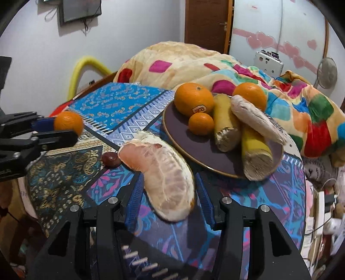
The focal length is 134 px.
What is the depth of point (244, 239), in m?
0.09
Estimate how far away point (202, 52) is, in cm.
70.3
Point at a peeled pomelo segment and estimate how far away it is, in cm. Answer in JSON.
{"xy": [159, 169], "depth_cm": 12.2}
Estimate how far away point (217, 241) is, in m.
0.09
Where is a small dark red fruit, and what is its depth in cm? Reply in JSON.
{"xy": [110, 159], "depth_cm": 14.7}
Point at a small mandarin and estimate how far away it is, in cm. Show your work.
Position in the image: (200, 123)
Opposite edges: (188, 122), (214, 125)
Size in pixels = sqrt((214 - 188)^2 + (125 - 122)^2) = 26 px
Physical size ≈ 3.4 cm
Depth = focal length * physical size / size in pixels = 134 * 3.4 / 26 = 17.5 cm
